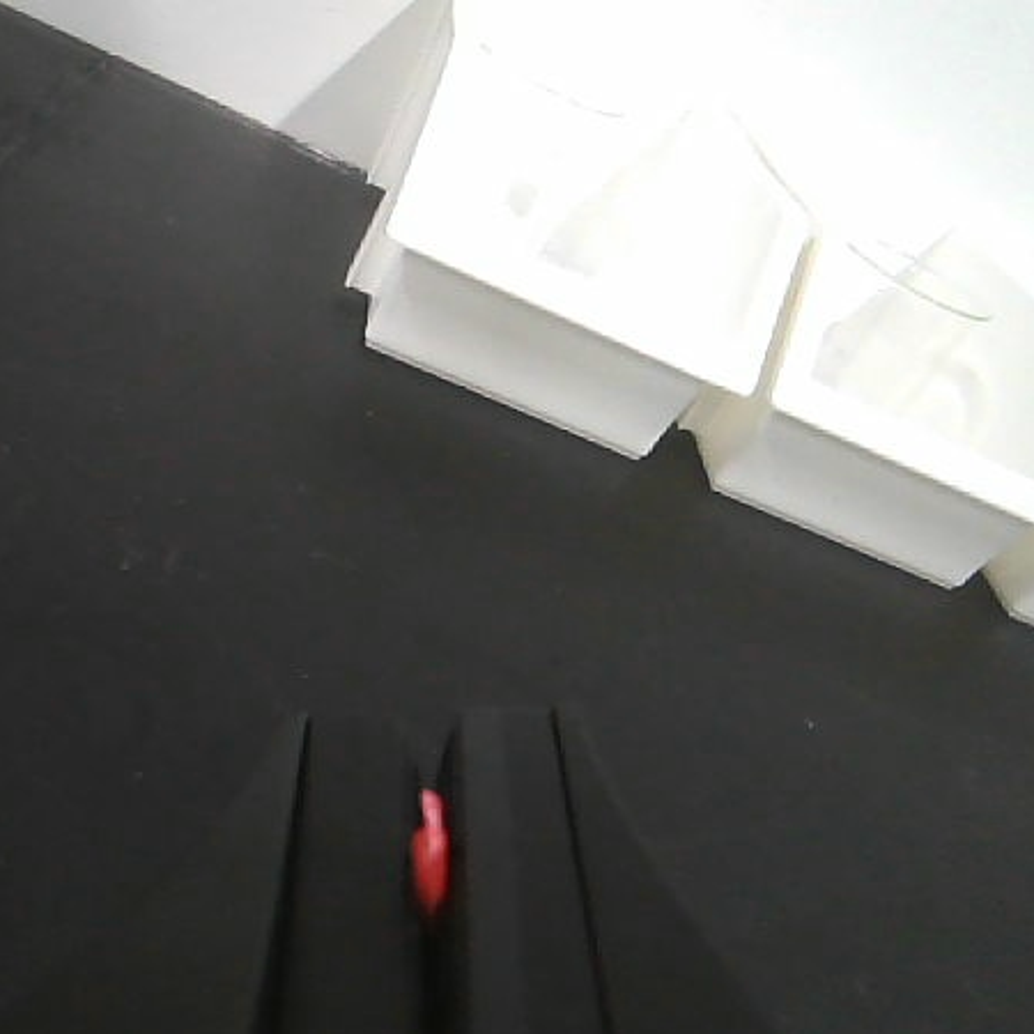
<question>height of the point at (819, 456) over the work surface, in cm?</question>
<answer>4 cm.</answer>
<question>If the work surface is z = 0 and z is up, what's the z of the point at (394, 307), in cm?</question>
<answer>2 cm.</answer>
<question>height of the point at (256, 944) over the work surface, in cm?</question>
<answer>13 cm.</answer>
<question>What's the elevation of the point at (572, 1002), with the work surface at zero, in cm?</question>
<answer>14 cm.</answer>
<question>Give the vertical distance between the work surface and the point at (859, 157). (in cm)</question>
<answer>11 cm.</answer>
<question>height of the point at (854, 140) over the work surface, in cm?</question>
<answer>12 cm.</answer>
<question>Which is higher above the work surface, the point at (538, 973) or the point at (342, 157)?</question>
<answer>The point at (538, 973).</answer>
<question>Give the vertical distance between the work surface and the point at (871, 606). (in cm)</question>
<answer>0 cm.</answer>
